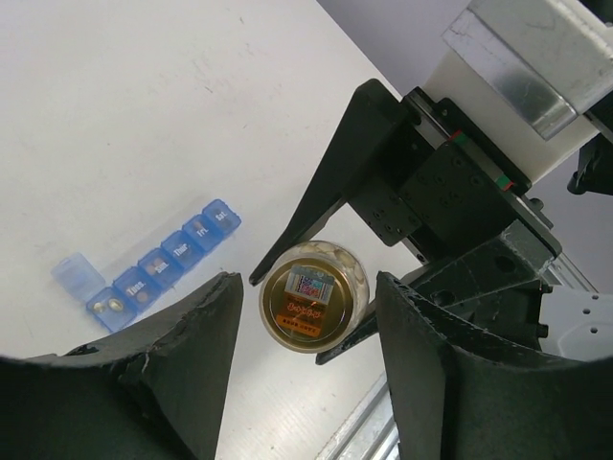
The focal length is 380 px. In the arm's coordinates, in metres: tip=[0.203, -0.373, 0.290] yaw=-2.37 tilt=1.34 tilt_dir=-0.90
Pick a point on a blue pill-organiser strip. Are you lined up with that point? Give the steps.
Blue pill-organiser strip: at (158, 267)
Where the gripper would land if lowered straight down: (307, 279)
Error right in the picture ≈ -0.057 m
Error up in the picture ≈ 0.079 m
Picture right, in the arm's axes = (cos(yaw), sin(yaw)) = (cos(-2.37), sin(-2.37)) = (-0.717, -0.697)
Picture up, in the arm's axes = (-sin(yaw), cos(yaw)) = (0.697, -0.717)
Move = error right × picture right + error up × picture up = -0.057 × (-0.717, -0.697) + 0.079 × (0.697, -0.717) = (0.096, -0.017) m
Goal = tip + move = (0.203, -0.373) + (0.096, -0.017) = (0.299, -0.390) m
Length of the move = √(0.096² + (-0.017)²) = 0.097 m
Lined up (within 0.02 m)? 0.097 ≥ 0.02, so no
